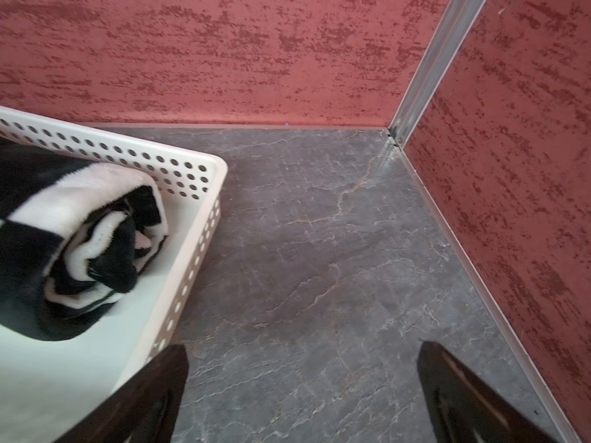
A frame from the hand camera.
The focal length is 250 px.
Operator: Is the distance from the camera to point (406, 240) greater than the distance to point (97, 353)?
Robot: yes
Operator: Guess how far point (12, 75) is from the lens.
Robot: Depth: 13.3 inches.
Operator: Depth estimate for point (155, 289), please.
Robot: Looks like 10.3 inches.
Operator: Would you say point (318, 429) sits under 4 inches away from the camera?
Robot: no
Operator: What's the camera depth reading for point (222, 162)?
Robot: Around 10.2 inches.
